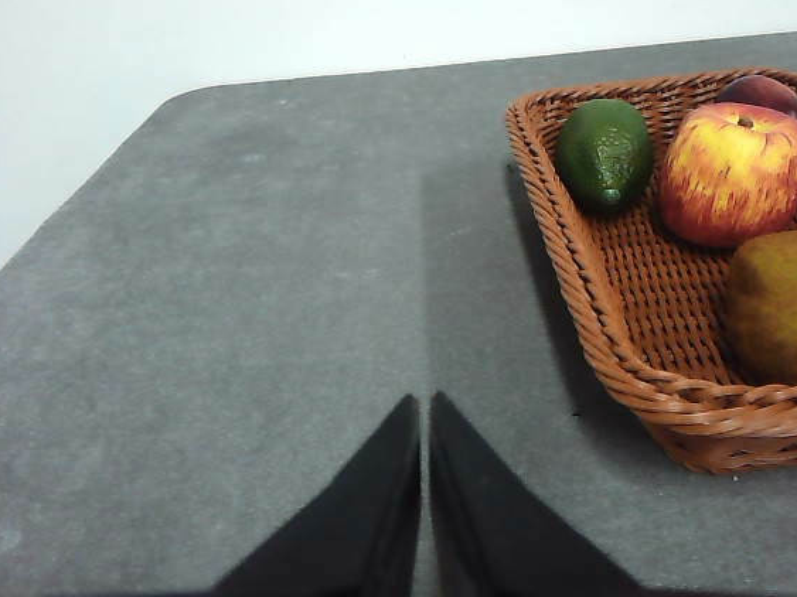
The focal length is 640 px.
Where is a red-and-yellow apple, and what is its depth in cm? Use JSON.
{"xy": [736, 161], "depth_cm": 30.3}
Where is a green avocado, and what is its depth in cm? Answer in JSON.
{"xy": [605, 154], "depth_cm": 35.6}
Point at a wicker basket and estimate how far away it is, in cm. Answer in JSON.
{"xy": [643, 292], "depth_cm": 31.9}
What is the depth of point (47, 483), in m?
0.263
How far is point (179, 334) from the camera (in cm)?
33.9
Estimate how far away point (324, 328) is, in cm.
33.4
